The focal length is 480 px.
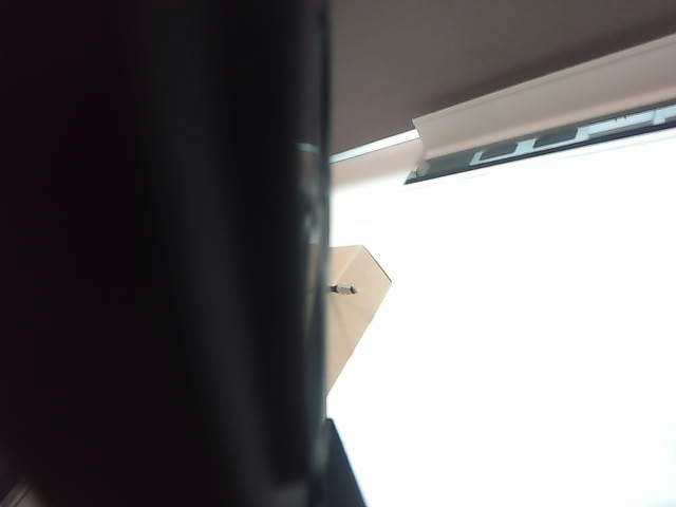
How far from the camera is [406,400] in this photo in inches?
16.43

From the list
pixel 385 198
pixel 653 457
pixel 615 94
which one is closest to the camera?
pixel 653 457

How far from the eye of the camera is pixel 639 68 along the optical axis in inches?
21.28

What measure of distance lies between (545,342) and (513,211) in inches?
7.43

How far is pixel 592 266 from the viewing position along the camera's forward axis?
41.2 centimetres

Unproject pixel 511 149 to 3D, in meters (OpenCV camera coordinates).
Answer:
(0.219, -0.134, 0.629)

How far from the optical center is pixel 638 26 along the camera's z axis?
1.777ft

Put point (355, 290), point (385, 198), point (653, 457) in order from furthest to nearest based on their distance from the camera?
point (385, 198) > point (355, 290) > point (653, 457)

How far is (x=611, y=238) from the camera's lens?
0.423m

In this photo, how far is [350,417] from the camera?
0.439 m

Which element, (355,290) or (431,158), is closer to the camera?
(355,290)

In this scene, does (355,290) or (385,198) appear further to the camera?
(385,198)

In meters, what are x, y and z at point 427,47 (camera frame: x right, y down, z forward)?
(0.117, -0.289, 0.679)

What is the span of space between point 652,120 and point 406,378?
14.84 inches

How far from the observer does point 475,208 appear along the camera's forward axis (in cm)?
57.4

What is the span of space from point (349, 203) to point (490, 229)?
308 millimetres

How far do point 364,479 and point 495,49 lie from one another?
1.791 ft

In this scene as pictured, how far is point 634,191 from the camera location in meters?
0.449

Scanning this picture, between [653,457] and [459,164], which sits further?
[459,164]

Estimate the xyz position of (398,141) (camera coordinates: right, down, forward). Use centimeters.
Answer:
(9.8, -19.9, 85.9)

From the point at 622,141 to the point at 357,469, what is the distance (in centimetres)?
42.8

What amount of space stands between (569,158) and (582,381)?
0.294 m

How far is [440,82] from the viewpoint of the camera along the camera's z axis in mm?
713
